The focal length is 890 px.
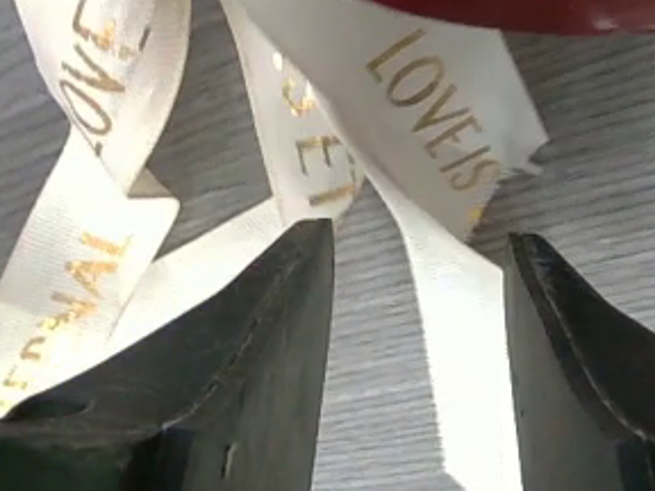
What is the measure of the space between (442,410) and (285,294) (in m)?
0.087

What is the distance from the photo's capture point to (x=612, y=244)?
15.4cm

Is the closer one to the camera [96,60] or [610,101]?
[96,60]

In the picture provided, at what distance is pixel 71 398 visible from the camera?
8.1 centimetres

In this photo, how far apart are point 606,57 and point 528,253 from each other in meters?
0.038

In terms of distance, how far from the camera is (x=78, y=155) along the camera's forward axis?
0.582 ft

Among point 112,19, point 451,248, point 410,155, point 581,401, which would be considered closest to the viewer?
point 581,401

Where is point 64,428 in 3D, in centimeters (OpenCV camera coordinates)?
(-1.9, 1.3, 6.9)

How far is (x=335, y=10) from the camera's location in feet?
0.367

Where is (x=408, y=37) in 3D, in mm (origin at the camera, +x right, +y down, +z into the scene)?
(11, -29, 120)

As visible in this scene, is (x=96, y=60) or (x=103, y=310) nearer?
(x=96, y=60)

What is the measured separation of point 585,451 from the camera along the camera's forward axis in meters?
0.072

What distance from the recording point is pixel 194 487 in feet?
0.220

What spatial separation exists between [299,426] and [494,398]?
0.075 m

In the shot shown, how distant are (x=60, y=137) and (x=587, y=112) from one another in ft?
0.380

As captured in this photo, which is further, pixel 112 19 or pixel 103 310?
pixel 103 310

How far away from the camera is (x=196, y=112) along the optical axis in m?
0.179

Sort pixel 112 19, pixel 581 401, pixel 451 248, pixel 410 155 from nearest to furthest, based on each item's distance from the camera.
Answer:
pixel 581 401 → pixel 112 19 → pixel 410 155 → pixel 451 248

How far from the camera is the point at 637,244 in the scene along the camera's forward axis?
0.497 ft

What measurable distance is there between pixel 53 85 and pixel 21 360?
3.49 inches

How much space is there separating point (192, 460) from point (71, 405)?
0.018m

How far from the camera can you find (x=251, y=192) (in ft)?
0.600

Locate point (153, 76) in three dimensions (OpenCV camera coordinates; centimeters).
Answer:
(-2.3, -2.3, 12.1)
